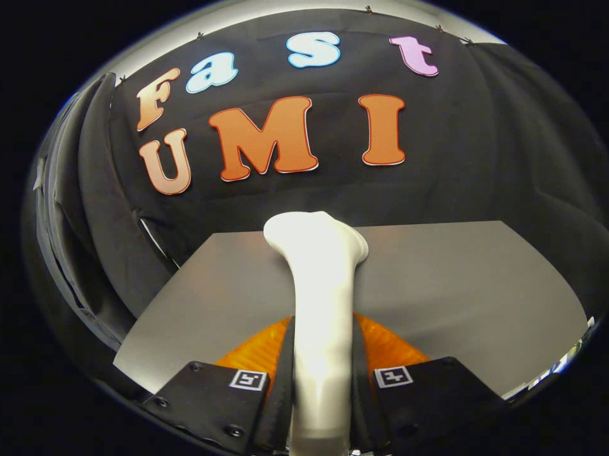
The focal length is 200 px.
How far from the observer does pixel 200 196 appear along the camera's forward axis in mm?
748

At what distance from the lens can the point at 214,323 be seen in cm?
14.1

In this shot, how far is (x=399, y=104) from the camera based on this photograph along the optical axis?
1.975 ft

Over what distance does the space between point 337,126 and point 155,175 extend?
78.3cm

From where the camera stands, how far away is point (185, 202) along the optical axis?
756 millimetres

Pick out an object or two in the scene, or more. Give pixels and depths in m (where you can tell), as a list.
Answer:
- garment steamer (320, 285)
- counter (450, 285): 0.133 m
- black cloth wall (482, 158): 0.629 m

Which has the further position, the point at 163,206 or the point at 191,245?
the point at 191,245

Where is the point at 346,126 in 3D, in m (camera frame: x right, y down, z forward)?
(0.144, -0.425, 0.643)

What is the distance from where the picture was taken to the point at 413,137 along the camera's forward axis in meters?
0.665

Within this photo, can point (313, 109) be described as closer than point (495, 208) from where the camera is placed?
Yes

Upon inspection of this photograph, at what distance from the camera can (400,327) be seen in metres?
0.113

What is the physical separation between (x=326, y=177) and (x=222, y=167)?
0.395 metres

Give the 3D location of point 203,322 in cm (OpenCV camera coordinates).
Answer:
(-8.9, 9.1, 14.1)

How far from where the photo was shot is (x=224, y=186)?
731 millimetres

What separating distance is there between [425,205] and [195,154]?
999 mm

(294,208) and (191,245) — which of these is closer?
(294,208)

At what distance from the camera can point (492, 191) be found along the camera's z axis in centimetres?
68.7

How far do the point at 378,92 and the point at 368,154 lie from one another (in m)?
0.314
